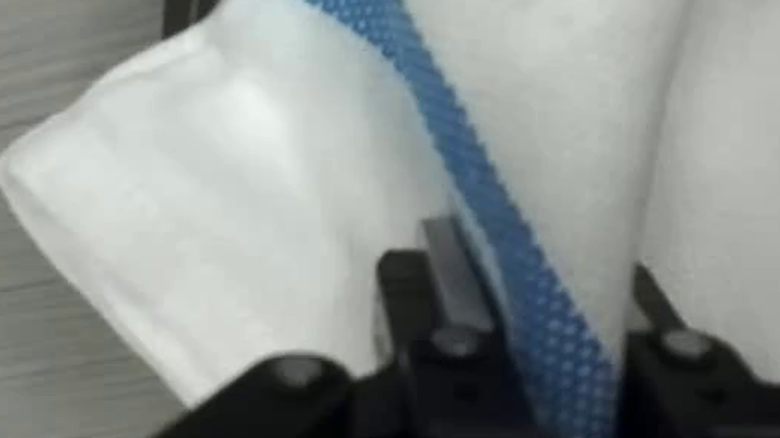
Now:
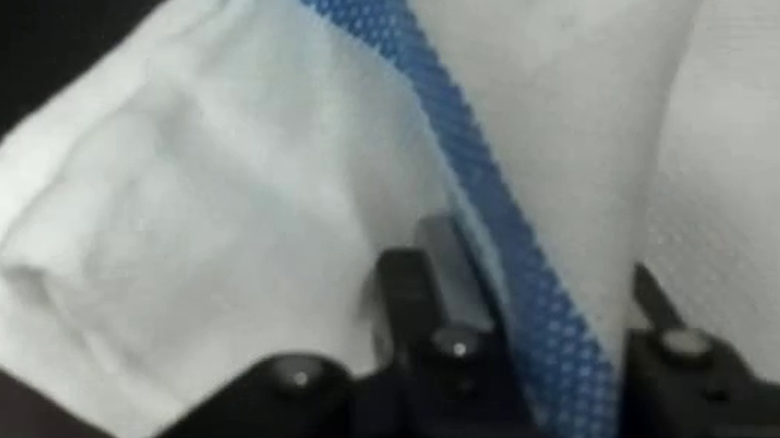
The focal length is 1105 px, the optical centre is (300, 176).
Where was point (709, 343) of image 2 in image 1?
on the gripper
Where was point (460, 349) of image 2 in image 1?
on the gripper
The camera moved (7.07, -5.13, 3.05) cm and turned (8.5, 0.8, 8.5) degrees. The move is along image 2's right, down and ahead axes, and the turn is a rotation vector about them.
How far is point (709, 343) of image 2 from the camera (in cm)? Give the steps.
Same point in image 1: it moves with the camera, so can't triangulate
Depth ≈ 13.1 cm
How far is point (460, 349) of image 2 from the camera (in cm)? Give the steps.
Same point in image 1: it moves with the camera, so can't triangulate
Depth ≈ 12.7 cm
